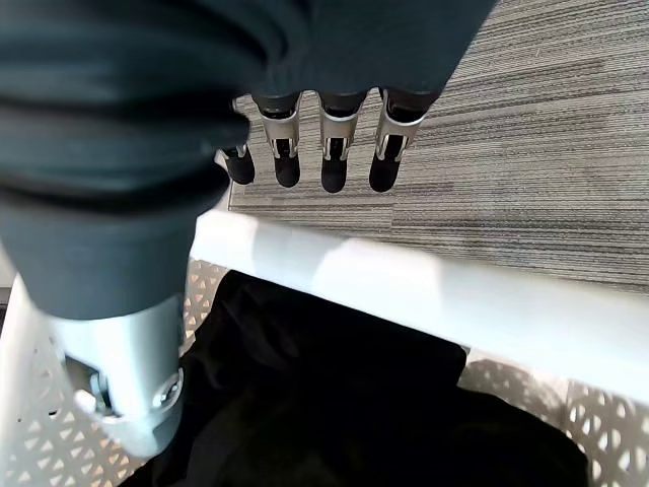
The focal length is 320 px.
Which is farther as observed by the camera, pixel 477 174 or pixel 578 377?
pixel 477 174

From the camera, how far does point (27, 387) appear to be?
0.143 meters

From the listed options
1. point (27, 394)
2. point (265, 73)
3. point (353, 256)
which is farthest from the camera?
point (27, 394)

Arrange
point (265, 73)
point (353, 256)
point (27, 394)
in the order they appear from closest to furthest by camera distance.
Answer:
point (265, 73) → point (353, 256) → point (27, 394)

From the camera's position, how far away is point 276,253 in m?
0.124

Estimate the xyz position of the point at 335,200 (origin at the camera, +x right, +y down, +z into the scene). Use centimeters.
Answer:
(5.9, -12.7, 69.4)

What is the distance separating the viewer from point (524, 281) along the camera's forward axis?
0.094m

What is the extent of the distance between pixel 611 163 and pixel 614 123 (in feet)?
0.202

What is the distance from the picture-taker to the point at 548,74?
514 millimetres

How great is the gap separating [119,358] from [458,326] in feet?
0.294

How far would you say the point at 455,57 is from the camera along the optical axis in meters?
0.074

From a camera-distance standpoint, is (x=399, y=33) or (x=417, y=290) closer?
(x=399, y=33)

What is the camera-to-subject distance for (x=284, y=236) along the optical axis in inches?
4.95

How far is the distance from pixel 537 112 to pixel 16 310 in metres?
0.676

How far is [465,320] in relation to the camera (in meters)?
0.097

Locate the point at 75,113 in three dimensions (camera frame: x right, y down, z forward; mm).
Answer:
(-28, -18, 39)

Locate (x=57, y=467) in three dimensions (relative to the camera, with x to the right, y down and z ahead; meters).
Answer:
(-0.131, 0.109, 0.167)

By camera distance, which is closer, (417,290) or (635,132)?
(417,290)

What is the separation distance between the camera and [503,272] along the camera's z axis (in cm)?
9.9

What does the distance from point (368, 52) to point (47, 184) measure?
6.2cm

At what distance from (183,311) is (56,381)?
0.139 m

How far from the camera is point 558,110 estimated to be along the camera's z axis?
503mm

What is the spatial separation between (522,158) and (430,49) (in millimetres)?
568
